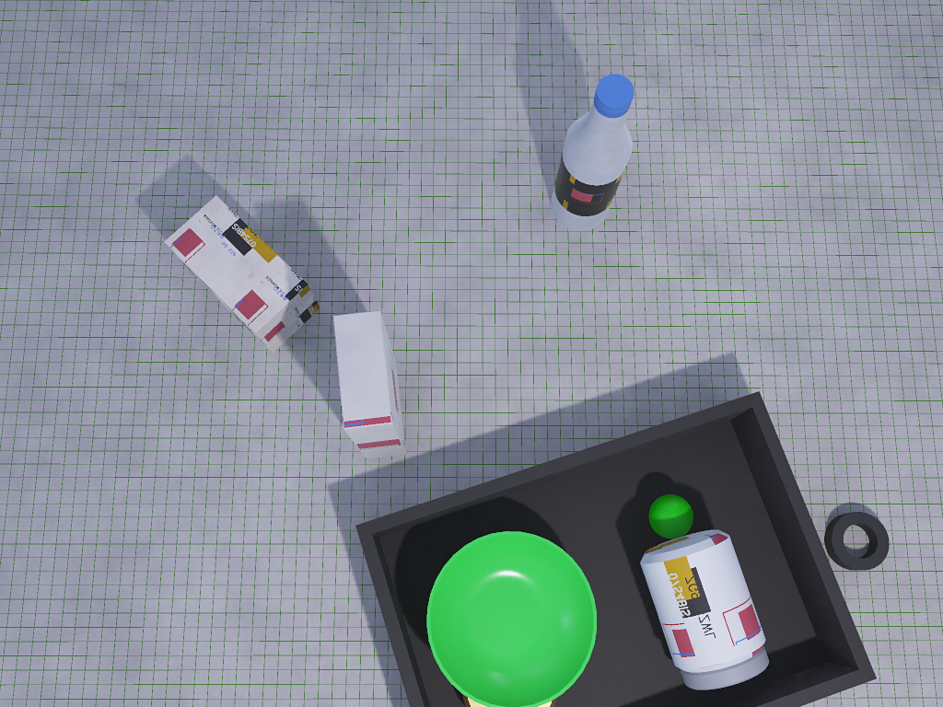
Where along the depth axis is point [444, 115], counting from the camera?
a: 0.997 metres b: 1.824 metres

a

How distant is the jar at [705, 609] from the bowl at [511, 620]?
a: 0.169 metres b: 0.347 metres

a

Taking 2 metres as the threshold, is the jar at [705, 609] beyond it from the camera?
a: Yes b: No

b

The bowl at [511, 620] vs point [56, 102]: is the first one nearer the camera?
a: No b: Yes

b

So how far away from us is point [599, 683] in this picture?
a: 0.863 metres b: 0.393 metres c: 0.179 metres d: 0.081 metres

a

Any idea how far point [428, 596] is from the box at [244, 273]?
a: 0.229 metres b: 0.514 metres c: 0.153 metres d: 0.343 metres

d

